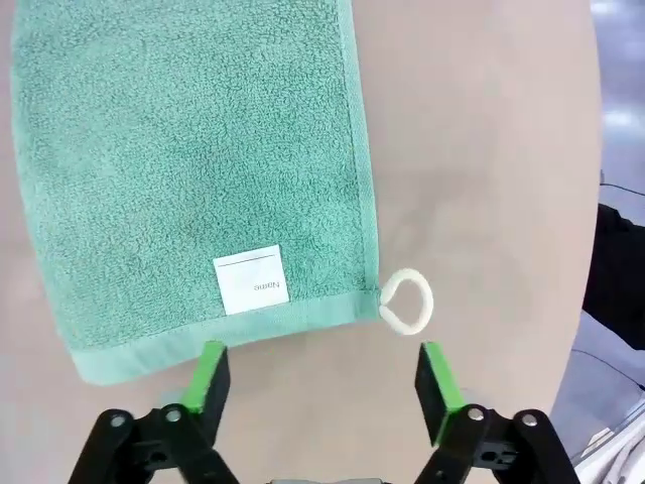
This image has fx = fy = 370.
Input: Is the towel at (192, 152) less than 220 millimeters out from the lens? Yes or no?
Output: Yes
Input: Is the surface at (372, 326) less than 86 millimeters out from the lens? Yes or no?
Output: No
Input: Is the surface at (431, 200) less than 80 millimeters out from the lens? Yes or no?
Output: No
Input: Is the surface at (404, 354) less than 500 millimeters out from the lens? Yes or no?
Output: Yes
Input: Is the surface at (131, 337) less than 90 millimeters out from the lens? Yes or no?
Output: No
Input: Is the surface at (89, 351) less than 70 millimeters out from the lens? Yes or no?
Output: No
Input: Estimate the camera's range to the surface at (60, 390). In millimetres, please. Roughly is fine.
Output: 170
